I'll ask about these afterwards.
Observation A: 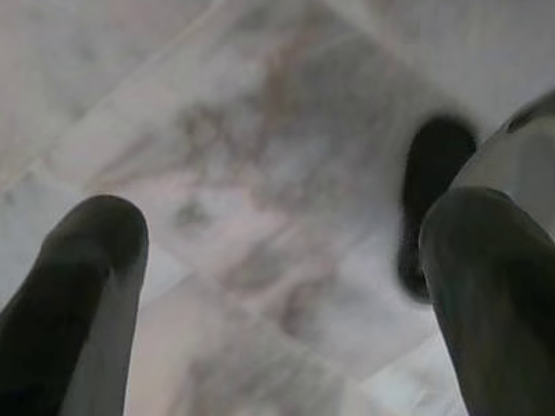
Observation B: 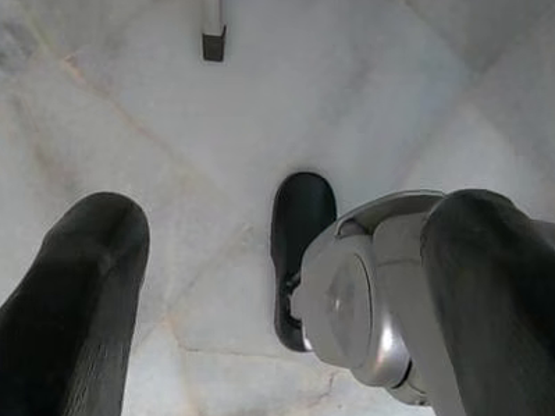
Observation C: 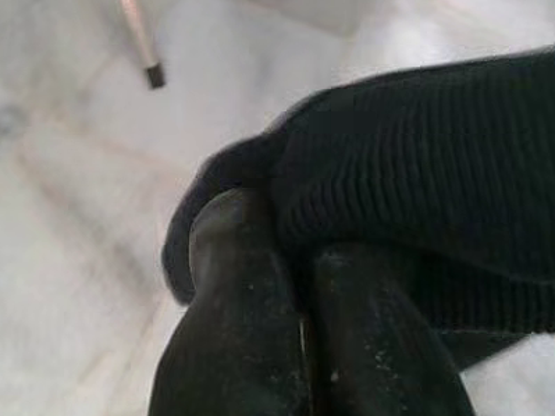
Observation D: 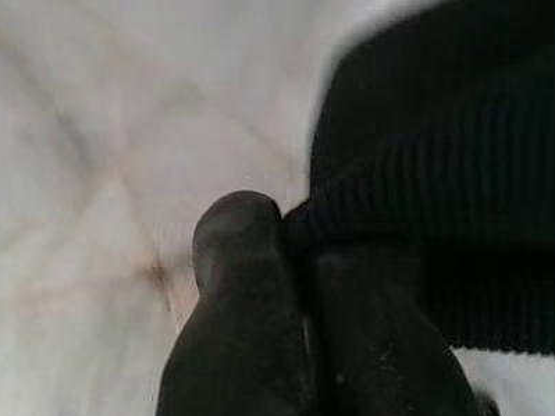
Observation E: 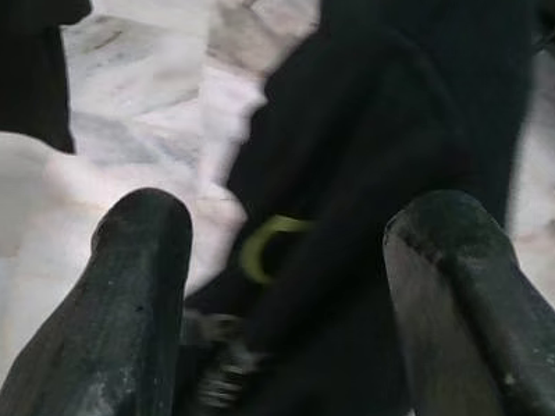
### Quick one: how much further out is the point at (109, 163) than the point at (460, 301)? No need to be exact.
971 mm

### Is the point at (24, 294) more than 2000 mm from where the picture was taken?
no

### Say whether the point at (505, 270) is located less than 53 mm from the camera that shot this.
no

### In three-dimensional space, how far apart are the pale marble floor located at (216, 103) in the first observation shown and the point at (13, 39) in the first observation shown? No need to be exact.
230 mm

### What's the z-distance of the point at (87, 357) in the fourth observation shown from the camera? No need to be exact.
636 mm

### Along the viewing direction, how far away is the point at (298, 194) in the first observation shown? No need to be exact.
594 mm

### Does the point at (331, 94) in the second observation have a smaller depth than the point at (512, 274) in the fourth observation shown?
no

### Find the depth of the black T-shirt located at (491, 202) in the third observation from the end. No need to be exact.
68 mm

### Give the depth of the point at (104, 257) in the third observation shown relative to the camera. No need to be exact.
755 mm

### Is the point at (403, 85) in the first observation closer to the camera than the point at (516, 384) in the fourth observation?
yes

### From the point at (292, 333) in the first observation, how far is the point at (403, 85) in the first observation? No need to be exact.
292 mm

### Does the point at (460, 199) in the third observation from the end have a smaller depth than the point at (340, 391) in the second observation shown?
yes

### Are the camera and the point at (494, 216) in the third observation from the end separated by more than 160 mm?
no

